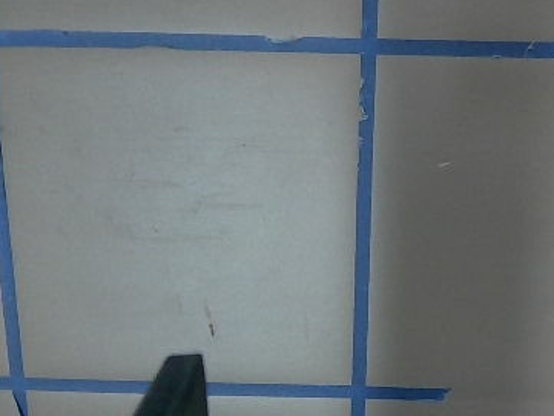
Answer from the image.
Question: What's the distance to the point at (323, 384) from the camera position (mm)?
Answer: I'd estimate 501 mm.

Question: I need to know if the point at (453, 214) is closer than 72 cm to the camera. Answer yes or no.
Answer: Yes

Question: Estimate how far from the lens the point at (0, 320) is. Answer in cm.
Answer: Roughly 51.9 cm.

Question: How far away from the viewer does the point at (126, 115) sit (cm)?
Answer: I'd say 47.0 cm.

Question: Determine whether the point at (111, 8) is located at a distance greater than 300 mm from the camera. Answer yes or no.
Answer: Yes

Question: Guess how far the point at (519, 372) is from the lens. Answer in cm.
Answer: Depth: 48.0 cm.

